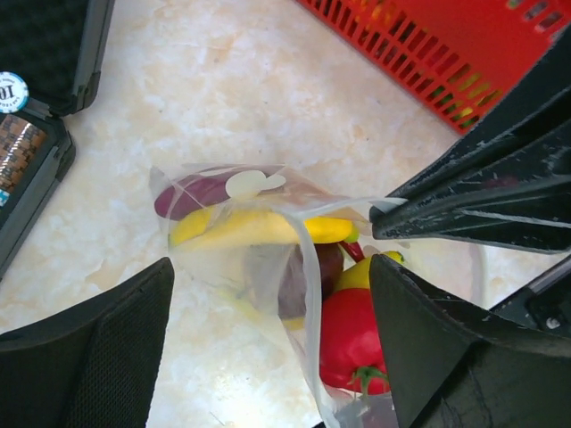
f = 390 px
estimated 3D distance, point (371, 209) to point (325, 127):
34.4 cm.
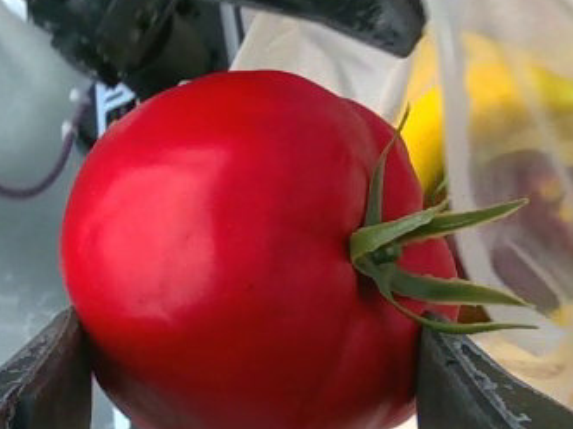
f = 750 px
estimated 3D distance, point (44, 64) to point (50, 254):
17.9 cm.
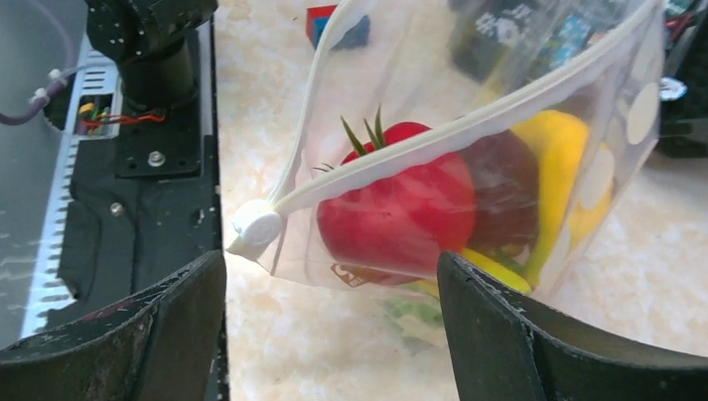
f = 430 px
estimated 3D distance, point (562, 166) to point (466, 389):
10.1 cm.
